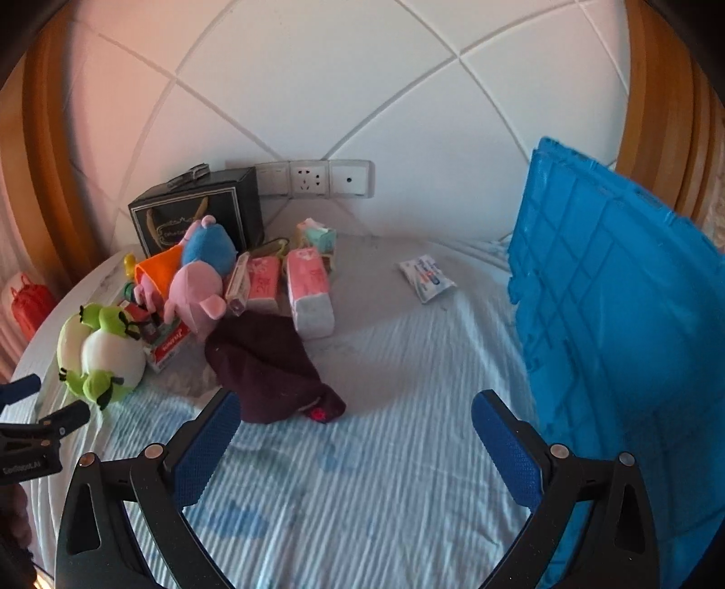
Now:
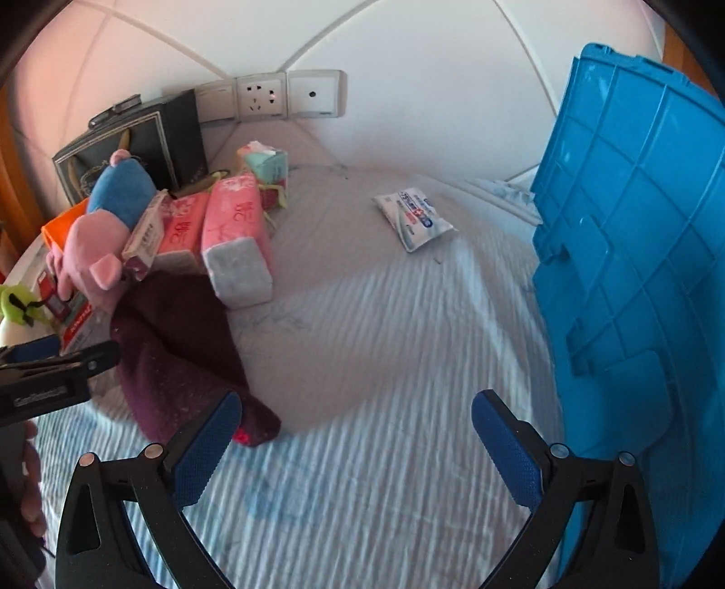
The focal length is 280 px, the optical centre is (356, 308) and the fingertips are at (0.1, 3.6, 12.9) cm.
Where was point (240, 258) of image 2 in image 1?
[316, 306]
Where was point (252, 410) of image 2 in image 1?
[329, 396]
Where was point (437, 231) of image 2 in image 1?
[443, 287]
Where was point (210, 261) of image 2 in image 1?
[297, 307]
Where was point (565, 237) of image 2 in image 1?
[522, 285]
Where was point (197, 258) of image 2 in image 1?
[278, 304]
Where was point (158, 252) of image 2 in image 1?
[249, 297]
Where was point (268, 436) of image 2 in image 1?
[337, 414]
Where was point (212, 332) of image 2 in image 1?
[295, 353]
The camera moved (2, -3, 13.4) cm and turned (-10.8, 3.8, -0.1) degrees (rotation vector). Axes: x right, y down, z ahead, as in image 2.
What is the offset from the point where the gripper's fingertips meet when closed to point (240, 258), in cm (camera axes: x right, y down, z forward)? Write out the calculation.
Same point in image 1: (316, 306)
Lens distortion: too large to triangulate
Depth by eye ≈ 21.0 cm
Right of the camera ≈ -9.4 cm
Down from the camera ≈ -4.0 cm
Offset = (right, down, depth) − fingertips = (-9.4, -4.0, 21.0) − (0.1, 3.6, 12.9) = (-9.5, -7.6, 8.1) cm
If I closed now, would that point be between the fingertips? no
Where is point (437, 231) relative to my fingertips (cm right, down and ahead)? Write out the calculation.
Same point in image 1: (443, 287)
Lens distortion: too large to triangulate
Depth by eye ≈ 30.7 cm
Right of the camera ≈ 9.4 cm
Down from the camera ≈ -8.9 cm
Offset = (right, down, depth) − fingertips = (9.4, -8.9, 30.7) − (0.1, 3.6, 12.9) = (9.3, -12.5, 17.8) cm
If I closed now, would that point be between the fingertips? no
